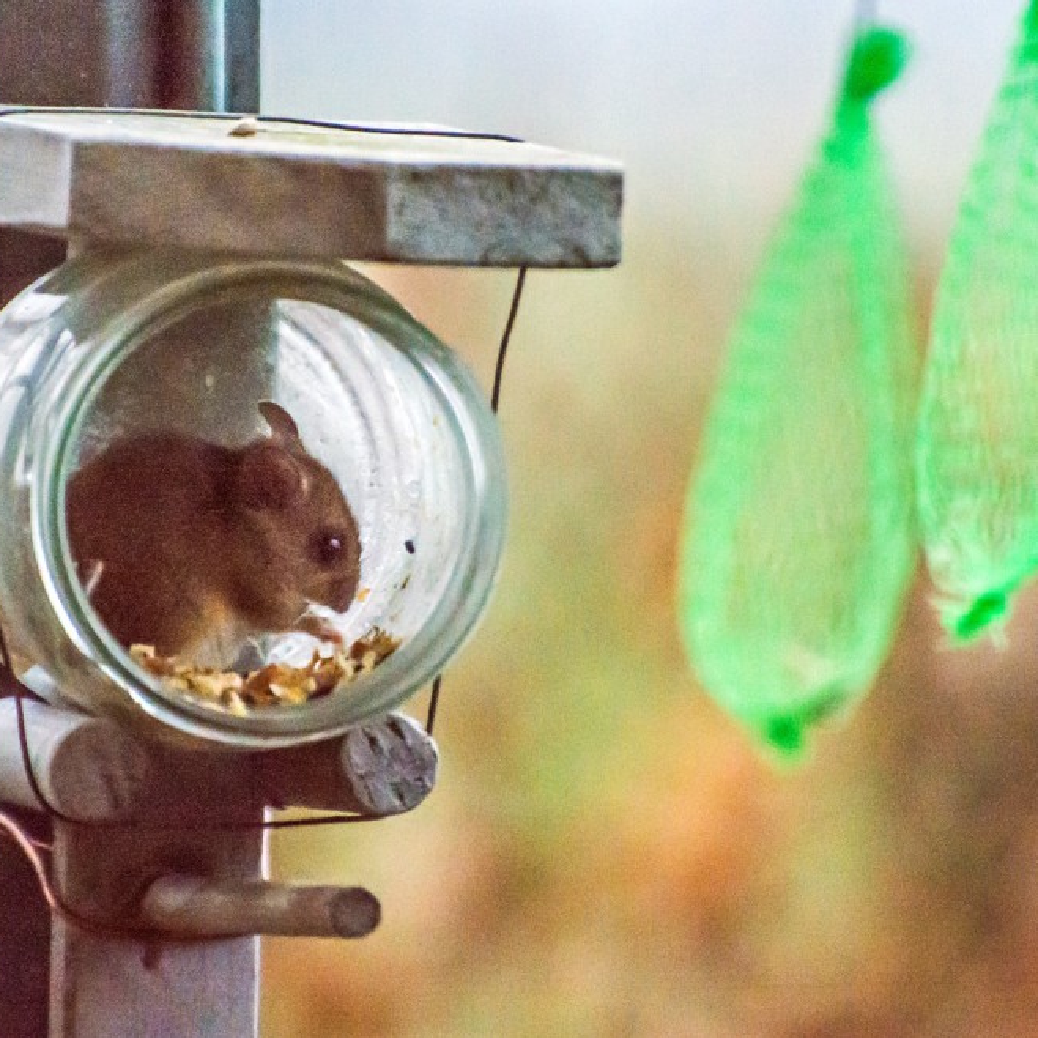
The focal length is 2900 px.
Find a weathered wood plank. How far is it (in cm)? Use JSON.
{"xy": [263, 186], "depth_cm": 58.5}
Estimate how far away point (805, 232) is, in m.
0.743
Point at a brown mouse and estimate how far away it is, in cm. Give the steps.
Location: (211, 541)
Endpoints: (70, 534), (359, 544)
Apparent span = sqrt((359 - 70)^2 + (544 - 534)^2) = 289 px
Physical span: about 6.4 cm
Depth = focal length * physical span / apparent span = 2900 * 6.4 / 289 = 64.2 cm
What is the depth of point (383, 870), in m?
1.003
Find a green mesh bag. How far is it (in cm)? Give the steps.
Location: (810, 448)
Endpoints: (771, 745), (867, 29)
Apparent span = sqrt((867 - 771)^2 + (745 - 29)^2) = 722 px
Physical span: about 19.6 cm
Depth = focal length * physical span / apparent span = 2900 * 19.6 / 722 = 78.7 cm
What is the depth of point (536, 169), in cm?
59.7
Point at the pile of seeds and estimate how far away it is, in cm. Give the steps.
Location: (270, 676)
Endpoints: (150, 673), (397, 646)
Apparent span = sqrt((397 - 150)^2 + (673 - 646)^2) = 248 px
Physical span: about 5.3 cm
Depth = focal length * physical span / apparent span = 2900 * 5.3 / 248 = 62.0 cm
